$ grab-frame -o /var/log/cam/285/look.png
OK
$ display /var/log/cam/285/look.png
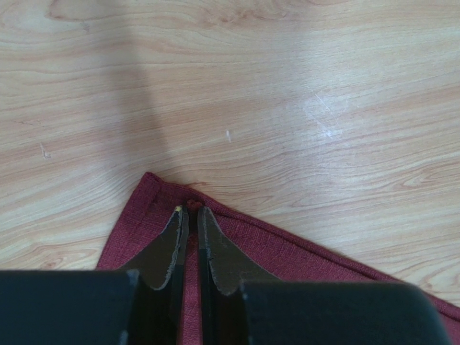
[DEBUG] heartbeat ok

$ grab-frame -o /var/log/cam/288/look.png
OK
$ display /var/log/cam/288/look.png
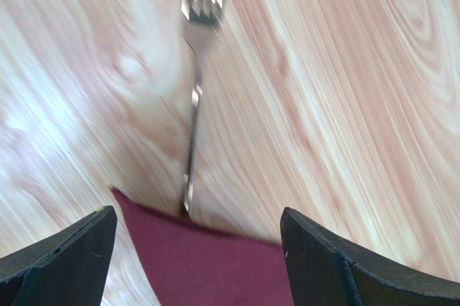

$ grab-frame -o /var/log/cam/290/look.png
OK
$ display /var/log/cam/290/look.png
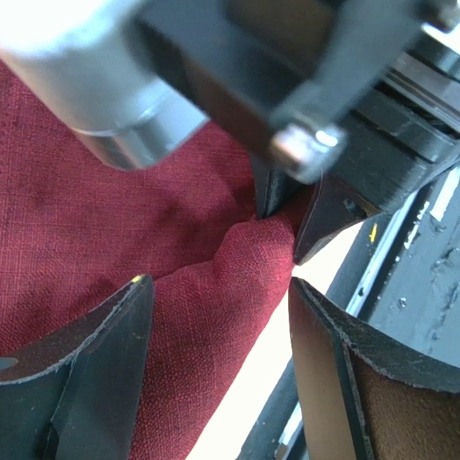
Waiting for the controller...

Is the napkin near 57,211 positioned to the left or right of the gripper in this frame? left
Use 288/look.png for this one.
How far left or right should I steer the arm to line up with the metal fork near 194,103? It comes to 0.4 cm left.
